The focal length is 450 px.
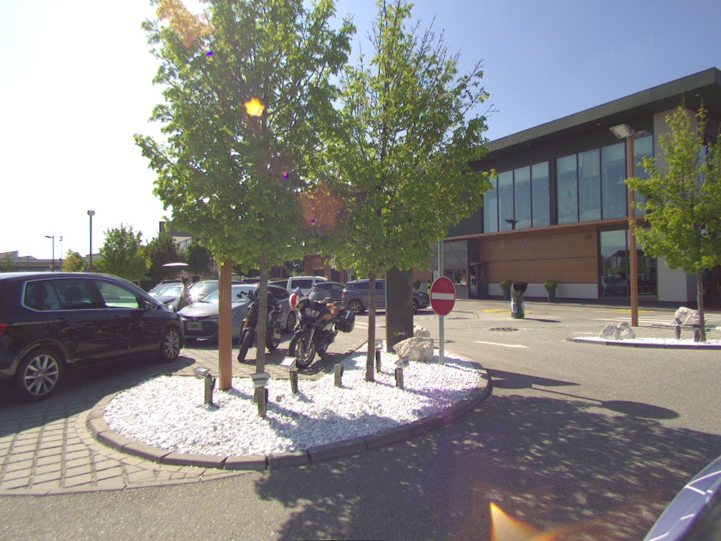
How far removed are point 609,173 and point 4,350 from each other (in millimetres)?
25555

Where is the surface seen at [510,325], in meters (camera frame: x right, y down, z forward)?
(4.87, 1.73, 14.85)

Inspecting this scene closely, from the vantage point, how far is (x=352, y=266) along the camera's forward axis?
5333 mm

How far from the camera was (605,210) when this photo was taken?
23360 mm

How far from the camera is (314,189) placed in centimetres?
509

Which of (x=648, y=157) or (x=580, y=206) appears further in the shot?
(x=580, y=206)

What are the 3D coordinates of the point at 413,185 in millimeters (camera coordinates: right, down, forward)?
(561, -865, 4759)

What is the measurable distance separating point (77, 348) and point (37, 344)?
0.67 meters

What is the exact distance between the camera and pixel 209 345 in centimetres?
1020

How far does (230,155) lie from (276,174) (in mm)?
545

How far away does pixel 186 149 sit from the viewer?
12.5 feet

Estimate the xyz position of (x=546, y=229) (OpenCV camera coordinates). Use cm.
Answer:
(1047, -223, 2574)

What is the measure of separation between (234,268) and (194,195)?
1.62m

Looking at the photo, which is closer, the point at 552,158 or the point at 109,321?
the point at 109,321

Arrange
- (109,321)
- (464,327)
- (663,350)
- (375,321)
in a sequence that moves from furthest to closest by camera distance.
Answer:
(464,327)
(663,350)
(109,321)
(375,321)

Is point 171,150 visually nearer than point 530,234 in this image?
Yes

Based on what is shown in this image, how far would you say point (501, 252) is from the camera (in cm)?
2857

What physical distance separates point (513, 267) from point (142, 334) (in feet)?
81.0

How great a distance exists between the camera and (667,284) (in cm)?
2103

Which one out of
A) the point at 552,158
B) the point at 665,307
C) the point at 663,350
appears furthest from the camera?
the point at 552,158

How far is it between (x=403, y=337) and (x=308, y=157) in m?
4.28

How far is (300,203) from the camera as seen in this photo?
5000 millimetres

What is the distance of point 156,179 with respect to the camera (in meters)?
4.60
